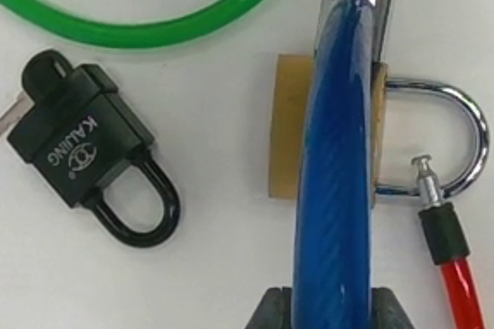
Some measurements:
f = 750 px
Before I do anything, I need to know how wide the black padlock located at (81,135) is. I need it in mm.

52

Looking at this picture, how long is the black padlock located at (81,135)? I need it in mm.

111

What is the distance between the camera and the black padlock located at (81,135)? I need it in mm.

351

